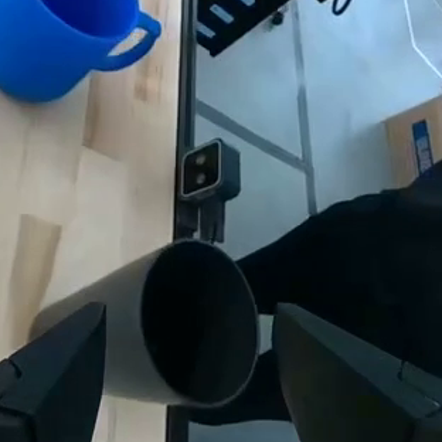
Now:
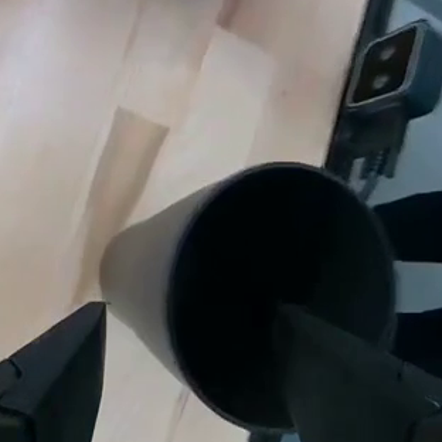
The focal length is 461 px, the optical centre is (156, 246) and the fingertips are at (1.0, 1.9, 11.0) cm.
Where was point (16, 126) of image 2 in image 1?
out of view
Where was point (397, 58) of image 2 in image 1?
[208, 163]
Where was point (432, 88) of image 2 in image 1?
[235, 181]
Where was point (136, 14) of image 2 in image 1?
[24, 143]
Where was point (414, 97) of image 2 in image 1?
[225, 187]
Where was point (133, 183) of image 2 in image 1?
[42, 272]
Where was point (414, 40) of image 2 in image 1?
[218, 151]
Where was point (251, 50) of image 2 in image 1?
[109, 162]
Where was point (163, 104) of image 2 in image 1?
[54, 208]
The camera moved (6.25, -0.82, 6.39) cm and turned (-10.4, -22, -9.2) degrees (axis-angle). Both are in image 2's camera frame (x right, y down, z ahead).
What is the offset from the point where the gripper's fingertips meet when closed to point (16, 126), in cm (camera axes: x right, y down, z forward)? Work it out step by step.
Match in image 1: out of view, so can't triangulate
Estimated depth ≈ 24.4 cm
Right of the camera = (x - centre x) * depth / focal length = (16 - 156) * 24.4 / 461 = -7.4 cm
Down from the camera = (y - centre y) * depth / focal length = (126 - 246) * 24.4 / 461 = -6.4 cm
From the fingertips = (right, down, depth) - fingertips = (-7.4, -6.4, 24.4) - (1.0, 1.9, 11.0) = (-8.4, -8.3, 13.4) cm
Between the fingers? no
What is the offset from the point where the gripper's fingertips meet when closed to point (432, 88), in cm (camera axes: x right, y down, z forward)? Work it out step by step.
Match in image 1: (235, 181)
Lens distortion: small, but the point shifts too little to triangulate reliably
Estimated depth ≈ 28.4 cm
Right of the camera ≈ 17.3 cm
Down from the camera ≈ -9.8 cm
From the fingertips = (right, down, depth) - fingertips = (17.3, -9.8, 28.4) - (1.0, 1.9, 11.0) = (16.3, -11.7, 17.4) cm
Between the fingers? no
